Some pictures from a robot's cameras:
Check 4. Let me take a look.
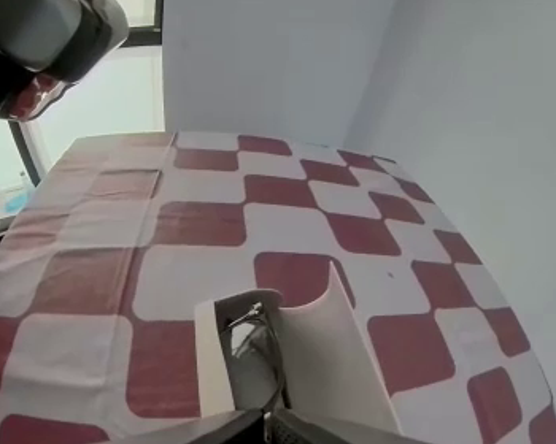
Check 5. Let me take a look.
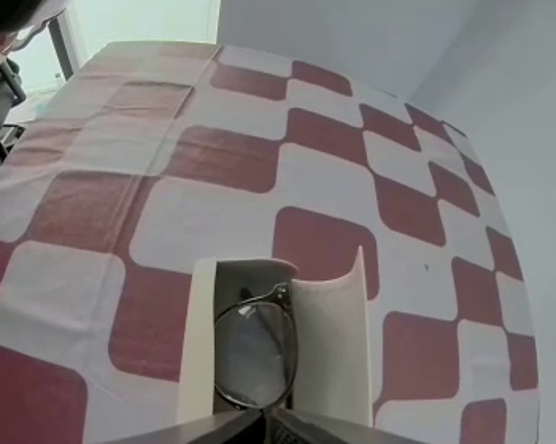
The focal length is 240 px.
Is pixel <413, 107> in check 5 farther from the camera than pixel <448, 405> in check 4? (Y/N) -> Y
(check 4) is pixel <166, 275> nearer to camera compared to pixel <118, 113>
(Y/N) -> Y
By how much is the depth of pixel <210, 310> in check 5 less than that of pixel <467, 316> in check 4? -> 0.099 metres
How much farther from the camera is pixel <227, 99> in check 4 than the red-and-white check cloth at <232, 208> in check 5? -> 1.046 metres
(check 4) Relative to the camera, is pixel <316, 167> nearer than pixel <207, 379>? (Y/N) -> N
